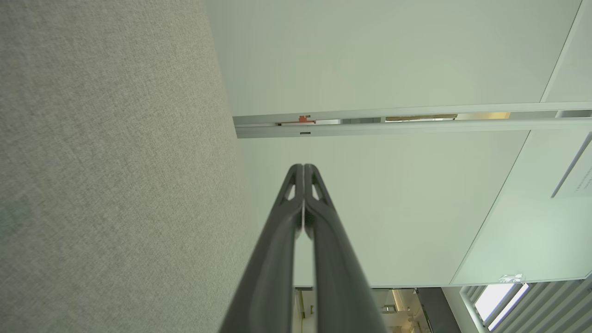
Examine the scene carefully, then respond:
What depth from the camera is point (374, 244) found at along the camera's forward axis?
104.3 cm

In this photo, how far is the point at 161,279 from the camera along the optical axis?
204 mm

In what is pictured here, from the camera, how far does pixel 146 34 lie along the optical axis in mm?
199

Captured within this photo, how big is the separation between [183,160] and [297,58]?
0.518 m

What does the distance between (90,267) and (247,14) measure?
65.3 cm

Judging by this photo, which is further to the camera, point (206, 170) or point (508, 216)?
point (508, 216)

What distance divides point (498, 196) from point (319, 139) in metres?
0.788

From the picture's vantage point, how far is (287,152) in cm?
80.6

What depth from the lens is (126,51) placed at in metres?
0.175

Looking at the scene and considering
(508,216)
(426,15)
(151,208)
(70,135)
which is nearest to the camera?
(70,135)

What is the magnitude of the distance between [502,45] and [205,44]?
792 mm

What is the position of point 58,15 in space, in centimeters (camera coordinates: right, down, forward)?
(-14.3, -8.6, 12.6)

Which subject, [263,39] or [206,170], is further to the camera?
[263,39]

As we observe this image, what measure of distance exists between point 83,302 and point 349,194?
840 mm

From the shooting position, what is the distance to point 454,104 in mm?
705

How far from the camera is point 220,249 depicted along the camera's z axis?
32.6cm

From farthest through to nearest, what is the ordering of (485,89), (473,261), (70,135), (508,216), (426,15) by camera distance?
(473,261) > (508,216) > (485,89) > (426,15) > (70,135)

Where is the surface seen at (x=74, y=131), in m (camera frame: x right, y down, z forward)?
(-0.138, -0.017, 0.135)

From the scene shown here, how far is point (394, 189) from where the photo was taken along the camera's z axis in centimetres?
87.8

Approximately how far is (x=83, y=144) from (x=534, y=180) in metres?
1.297

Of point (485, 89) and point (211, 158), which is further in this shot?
point (485, 89)

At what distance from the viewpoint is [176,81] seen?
0.240m

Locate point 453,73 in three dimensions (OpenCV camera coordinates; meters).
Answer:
(0.470, -0.251, 0.655)
